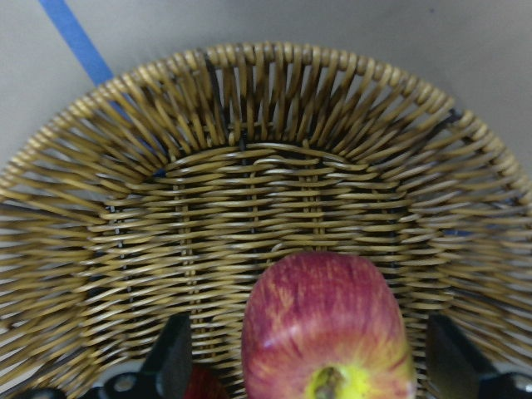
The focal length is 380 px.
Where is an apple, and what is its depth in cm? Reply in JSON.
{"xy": [324, 319], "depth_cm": 11.0}
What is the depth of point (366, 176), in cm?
16.7
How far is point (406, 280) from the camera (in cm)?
18.0
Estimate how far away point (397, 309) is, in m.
0.123
